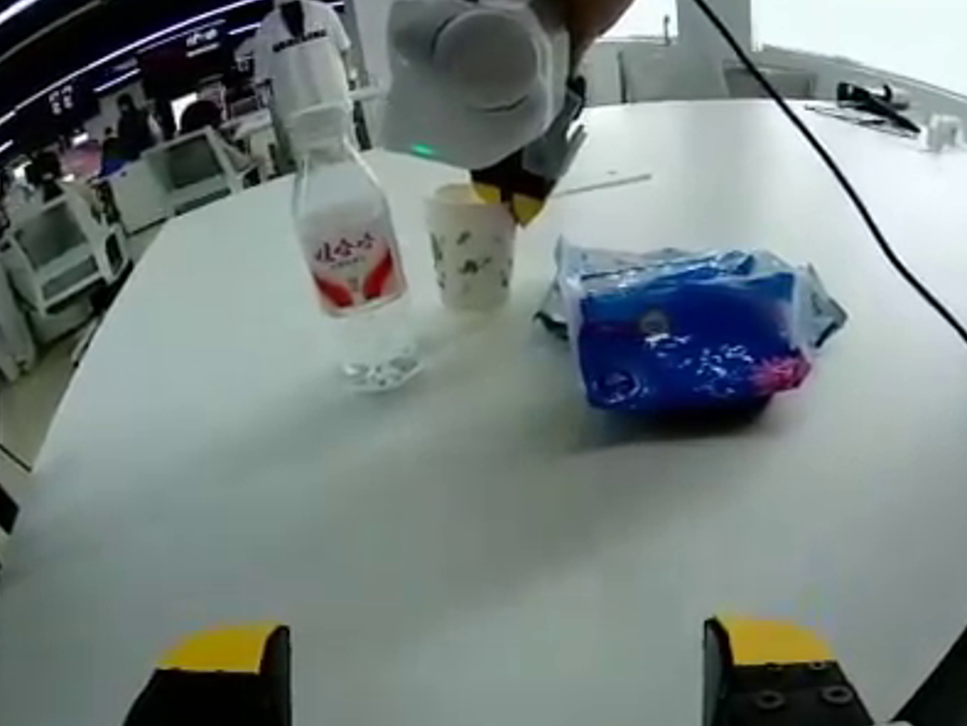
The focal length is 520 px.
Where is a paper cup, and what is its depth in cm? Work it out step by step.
Position in the image: (472, 231)
Edges: (433, 247), (514, 247)
Size in the image = 514 − 433 = 81 px
Real size ≈ 5.4 cm
Depth = focal length × real size / size in the image = 520 × 5.4 / 81 = 34.7 cm
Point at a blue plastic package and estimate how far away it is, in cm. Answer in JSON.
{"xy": [673, 329], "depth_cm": 27.5}
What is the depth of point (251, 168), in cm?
239.1
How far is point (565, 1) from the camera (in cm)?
17.0
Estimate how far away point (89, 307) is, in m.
2.08
